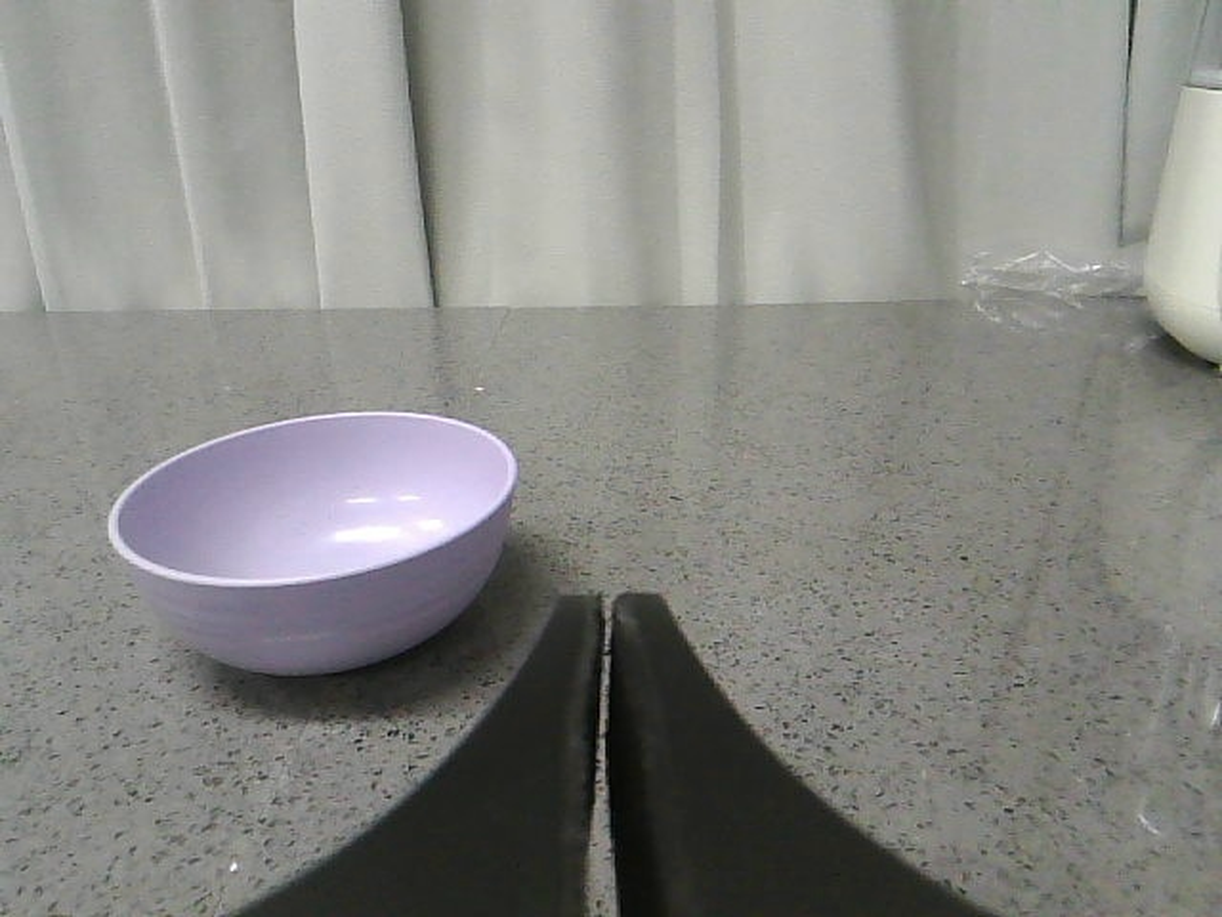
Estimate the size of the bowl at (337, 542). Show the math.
Actual size: about 11.3 cm
Opposite edges: (130, 569), (509, 521)
Apparent size = sqrt((509 - 130)^2 + (569 - 521)^2) = 382 px
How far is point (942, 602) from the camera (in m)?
0.359
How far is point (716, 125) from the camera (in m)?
0.746
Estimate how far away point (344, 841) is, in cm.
25.6
